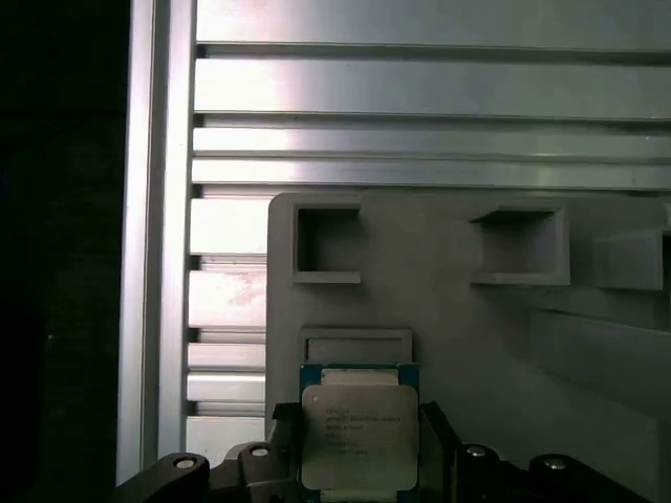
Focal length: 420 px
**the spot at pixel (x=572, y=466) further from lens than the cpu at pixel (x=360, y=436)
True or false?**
false

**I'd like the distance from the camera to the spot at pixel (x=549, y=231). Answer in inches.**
7.7 in

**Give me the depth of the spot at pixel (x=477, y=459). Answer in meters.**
0.111 m

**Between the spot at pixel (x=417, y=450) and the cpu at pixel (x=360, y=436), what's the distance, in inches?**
0.8 in

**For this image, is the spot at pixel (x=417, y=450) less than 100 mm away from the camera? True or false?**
false

